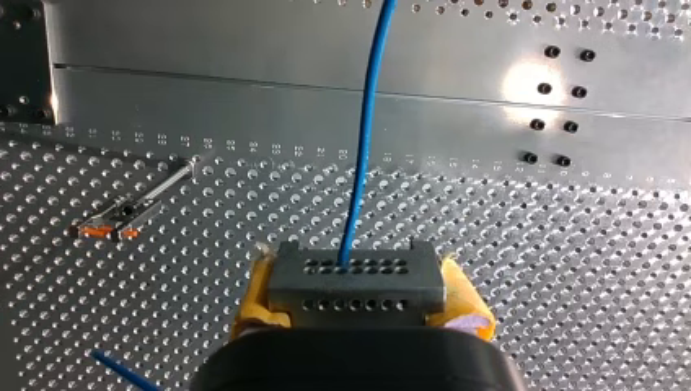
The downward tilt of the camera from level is 73°.
